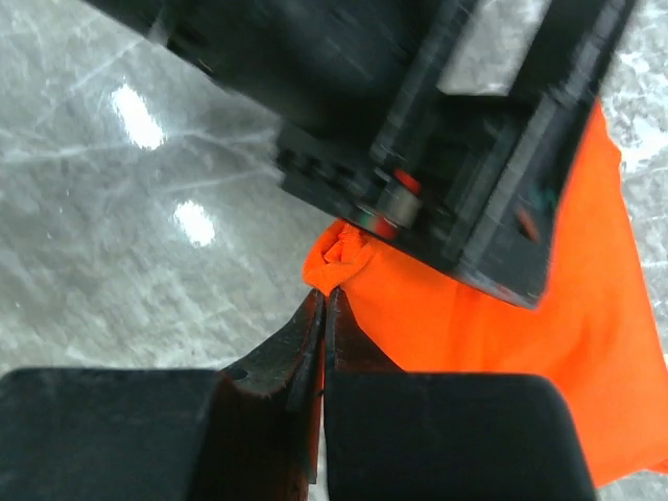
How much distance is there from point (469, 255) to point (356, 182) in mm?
38

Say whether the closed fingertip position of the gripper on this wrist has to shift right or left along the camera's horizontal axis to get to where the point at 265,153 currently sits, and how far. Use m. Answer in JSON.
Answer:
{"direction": "left", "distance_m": 0.038}

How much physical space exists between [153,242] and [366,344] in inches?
7.13

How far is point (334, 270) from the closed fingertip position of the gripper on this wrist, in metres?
0.01

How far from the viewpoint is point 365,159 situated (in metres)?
0.12

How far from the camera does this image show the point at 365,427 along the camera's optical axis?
0.03 meters

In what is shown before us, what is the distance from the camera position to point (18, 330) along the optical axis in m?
0.23

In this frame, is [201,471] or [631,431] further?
[631,431]

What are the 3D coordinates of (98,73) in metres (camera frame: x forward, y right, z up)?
(0.222, -0.133, 0.096)

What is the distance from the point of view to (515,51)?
0.23m

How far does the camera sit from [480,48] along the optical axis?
23.0 centimetres

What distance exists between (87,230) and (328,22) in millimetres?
195

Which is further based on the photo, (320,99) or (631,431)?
(631,431)

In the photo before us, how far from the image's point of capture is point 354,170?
4.86 inches

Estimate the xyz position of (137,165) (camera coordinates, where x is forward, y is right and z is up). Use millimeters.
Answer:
(228, -115, 46)

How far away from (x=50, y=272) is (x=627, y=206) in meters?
0.34

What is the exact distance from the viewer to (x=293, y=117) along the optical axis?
128 millimetres

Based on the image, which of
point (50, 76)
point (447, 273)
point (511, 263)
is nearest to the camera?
point (447, 273)

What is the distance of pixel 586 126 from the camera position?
0.401 feet

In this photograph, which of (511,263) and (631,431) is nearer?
(511,263)

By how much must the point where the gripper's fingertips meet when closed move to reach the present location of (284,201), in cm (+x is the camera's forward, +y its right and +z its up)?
(8.5, -2.8, 4.5)

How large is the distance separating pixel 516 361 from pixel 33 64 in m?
0.31

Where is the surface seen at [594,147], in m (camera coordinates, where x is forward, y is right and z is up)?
(0.219, 0.135, 0.054)

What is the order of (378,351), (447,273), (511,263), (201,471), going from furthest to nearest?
1. (511,263)
2. (447,273)
3. (378,351)
4. (201,471)

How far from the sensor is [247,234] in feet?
0.77

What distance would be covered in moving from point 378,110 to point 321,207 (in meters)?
0.04

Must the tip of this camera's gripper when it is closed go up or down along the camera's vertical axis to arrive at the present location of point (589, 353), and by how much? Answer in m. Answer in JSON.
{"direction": "down", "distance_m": 0.039}
